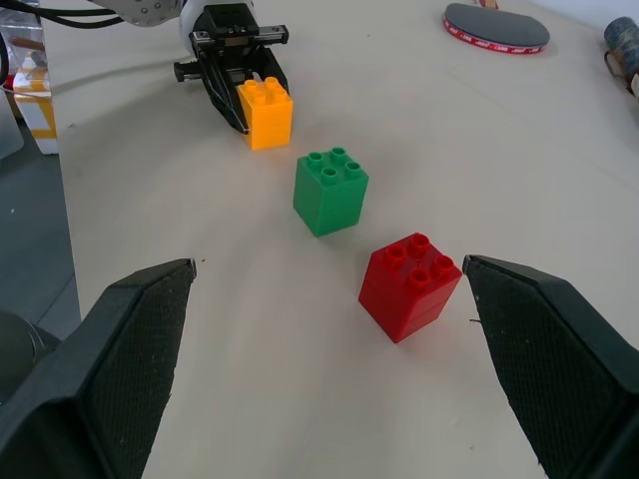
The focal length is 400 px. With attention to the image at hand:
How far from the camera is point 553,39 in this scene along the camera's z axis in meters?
0.570

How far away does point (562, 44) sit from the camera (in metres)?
0.554

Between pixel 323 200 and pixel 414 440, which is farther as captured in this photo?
pixel 323 200

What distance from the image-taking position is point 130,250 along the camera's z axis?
0.221 metres

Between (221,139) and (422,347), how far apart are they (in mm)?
210

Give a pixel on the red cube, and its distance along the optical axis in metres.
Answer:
(411, 283), 0.175 metres

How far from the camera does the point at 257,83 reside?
0.285 metres

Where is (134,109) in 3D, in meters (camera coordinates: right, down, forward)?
(-0.148, -0.105, 0.320)

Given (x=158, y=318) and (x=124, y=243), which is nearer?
(x=158, y=318)

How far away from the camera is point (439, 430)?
16.7 centimetres

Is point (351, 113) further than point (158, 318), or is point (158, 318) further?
point (351, 113)

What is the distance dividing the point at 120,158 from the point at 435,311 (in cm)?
23.3

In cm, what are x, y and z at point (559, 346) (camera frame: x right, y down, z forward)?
(4.2, 1.9, 6.7)

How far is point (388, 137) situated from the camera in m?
0.329

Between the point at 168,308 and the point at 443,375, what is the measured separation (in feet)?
0.480

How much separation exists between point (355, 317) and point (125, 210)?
0.509 ft

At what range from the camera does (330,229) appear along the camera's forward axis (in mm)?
244

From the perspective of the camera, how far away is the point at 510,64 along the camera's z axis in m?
0.480
